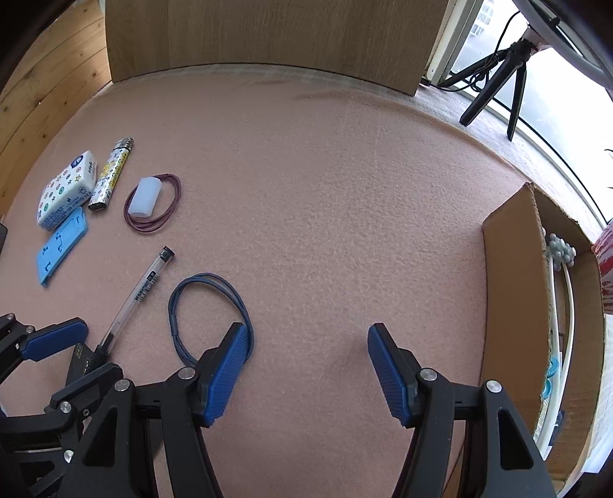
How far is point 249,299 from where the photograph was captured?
0.131 m

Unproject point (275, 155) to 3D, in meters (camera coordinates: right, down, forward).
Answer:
(-0.025, -0.086, 0.169)

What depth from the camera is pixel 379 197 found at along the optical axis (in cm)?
16.3

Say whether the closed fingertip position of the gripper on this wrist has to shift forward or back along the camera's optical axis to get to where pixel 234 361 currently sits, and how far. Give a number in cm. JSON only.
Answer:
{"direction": "back", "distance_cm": 3.3}

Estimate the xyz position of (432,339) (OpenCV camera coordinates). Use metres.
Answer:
(0.080, 0.047, 0.131)

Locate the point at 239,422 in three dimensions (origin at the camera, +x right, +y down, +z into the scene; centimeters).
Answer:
(-3.8, 8.7, 10.6)

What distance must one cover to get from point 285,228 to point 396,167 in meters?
0.109

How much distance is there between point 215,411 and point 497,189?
304 millimetres

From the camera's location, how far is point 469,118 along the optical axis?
0.222 meters

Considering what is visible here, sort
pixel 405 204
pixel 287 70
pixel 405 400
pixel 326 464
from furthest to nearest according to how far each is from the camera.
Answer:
pixel 287 70, pixel 405 204, pixel 326 464, pixel 405 400

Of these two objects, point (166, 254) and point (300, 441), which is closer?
point (300, 441)

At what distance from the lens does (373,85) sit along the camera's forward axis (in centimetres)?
23.5

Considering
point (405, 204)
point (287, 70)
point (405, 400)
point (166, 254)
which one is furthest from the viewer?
point (287, 70)

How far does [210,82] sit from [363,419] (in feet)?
1.209

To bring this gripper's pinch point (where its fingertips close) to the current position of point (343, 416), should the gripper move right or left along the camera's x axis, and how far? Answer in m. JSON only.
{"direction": "right", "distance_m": 0.019}

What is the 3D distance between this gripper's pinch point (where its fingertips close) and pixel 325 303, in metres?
0.018

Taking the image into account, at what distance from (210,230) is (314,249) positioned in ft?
0.225

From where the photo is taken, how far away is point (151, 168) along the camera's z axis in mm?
158

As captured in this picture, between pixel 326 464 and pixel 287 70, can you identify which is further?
pixel 287 70

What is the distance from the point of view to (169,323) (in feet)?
0.397

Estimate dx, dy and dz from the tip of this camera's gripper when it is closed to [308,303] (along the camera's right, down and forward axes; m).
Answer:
(0.000, -0.015, 0.004)

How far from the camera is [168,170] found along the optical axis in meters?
0.158

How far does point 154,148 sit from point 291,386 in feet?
0.743

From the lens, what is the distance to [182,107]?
19.0cm

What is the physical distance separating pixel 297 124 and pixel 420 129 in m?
0.133

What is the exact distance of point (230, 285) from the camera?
5.19 inches

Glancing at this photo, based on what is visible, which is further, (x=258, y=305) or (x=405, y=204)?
(x=405, y=204)
